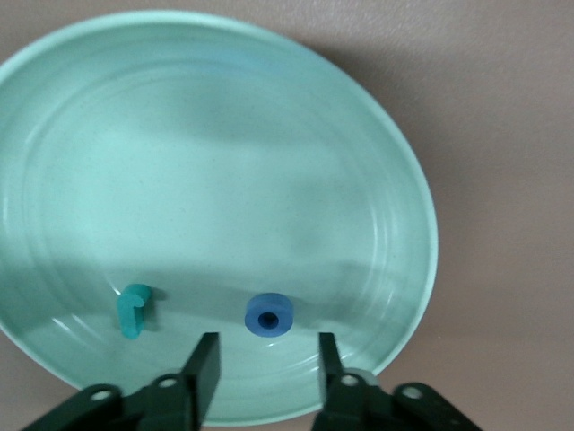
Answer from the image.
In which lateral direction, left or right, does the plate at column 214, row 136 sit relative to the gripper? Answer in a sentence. With the gripper as reference, the plate at column 214, row 136 sits to the left.
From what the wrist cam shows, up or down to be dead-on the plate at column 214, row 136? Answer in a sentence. Pointing the TCP at the plate at column 214, row 136 means moving it in the image up.
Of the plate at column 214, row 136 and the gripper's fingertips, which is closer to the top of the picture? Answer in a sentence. The plate at column 214, row 136 is nearer the top of the picture than the gripper's fingertips.
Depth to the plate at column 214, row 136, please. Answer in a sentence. In camera coordinates, the plate at column 214, row 136 has a depth of 5.6 in.
